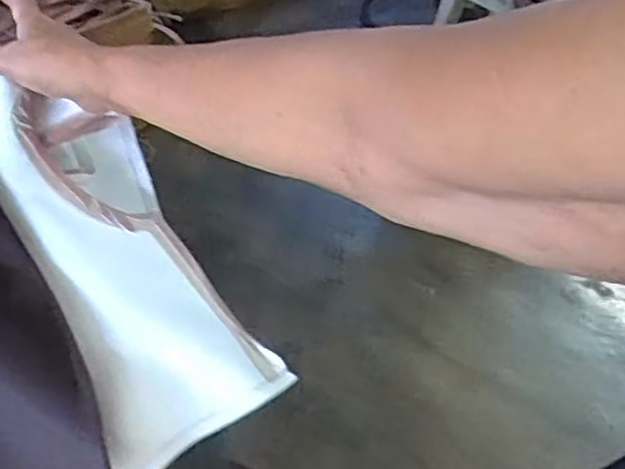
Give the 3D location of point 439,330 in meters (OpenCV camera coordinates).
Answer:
(0.250, 0.193, 1.407)

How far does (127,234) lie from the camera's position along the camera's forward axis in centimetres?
47.9

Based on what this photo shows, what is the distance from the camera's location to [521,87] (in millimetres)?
246

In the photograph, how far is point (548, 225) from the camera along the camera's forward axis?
0.925ft

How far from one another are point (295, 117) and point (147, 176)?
0.750 ft

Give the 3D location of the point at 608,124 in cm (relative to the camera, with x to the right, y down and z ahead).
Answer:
(8.9, -3.3, 22.4)

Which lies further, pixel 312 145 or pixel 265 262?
pixel 265 262

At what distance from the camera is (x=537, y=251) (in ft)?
0.99

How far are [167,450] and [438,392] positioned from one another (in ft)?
3.27

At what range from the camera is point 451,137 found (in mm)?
273

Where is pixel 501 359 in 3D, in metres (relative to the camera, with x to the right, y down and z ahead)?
(0.361, 0.242, 1.372)

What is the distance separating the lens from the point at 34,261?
0.43m

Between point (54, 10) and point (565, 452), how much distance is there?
1533 mm

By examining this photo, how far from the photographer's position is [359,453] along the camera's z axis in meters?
1.25

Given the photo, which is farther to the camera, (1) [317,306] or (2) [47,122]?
(1) [317,306]

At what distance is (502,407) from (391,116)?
113.5 centimetres

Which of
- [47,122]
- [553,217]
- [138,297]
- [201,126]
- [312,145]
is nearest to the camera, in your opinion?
[553,217]

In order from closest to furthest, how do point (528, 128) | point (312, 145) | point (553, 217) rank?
point (528, 128), point (553, 217), point (312, 145)

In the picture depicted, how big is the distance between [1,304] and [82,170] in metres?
0.14

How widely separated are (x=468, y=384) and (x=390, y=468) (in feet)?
0.77

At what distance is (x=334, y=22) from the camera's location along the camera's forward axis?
2321mm

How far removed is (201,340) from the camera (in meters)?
0.46

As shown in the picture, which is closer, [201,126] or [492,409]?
[201,126]
